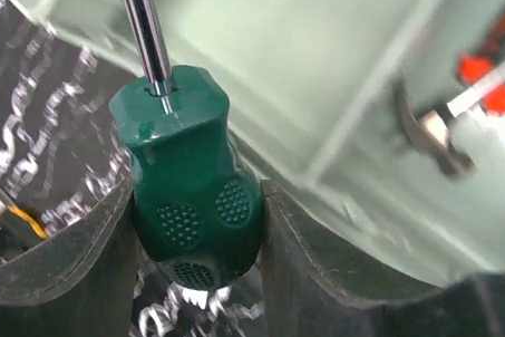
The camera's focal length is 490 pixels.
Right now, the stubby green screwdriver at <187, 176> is 40 millimetres from the gripper tips.
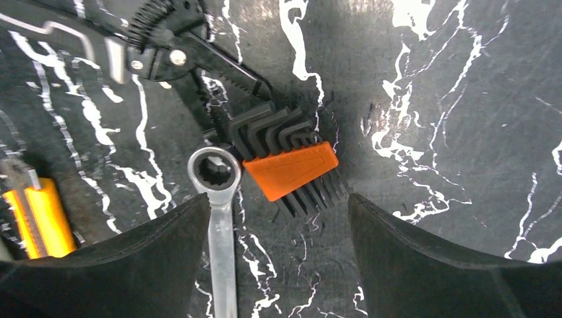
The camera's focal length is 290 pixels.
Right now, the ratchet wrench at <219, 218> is 53 millimetres from the gripper tips.
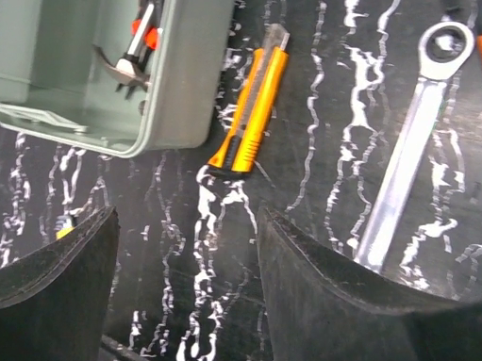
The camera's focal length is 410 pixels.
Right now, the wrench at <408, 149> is 223 millimetres from the gripper tips.
